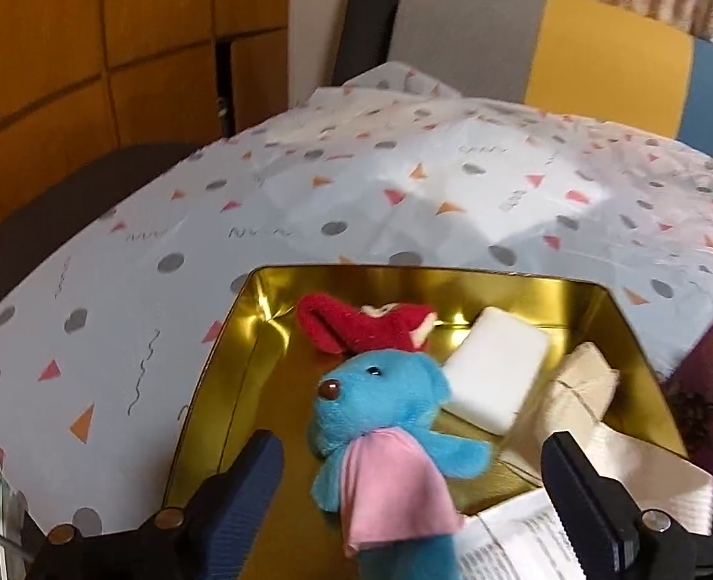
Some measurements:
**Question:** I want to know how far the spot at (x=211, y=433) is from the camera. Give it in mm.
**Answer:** 222mm or so.

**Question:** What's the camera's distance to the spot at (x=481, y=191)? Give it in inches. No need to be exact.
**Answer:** The depth is 18in.

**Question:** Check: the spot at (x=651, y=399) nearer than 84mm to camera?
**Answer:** No

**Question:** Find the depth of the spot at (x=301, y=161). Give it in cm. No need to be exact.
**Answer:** The spot at (x=301, y=161) sits about 55cm away.

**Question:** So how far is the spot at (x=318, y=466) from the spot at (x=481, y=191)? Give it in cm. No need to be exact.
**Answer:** 37cm

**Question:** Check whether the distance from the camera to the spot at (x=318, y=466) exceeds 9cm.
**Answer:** Yes

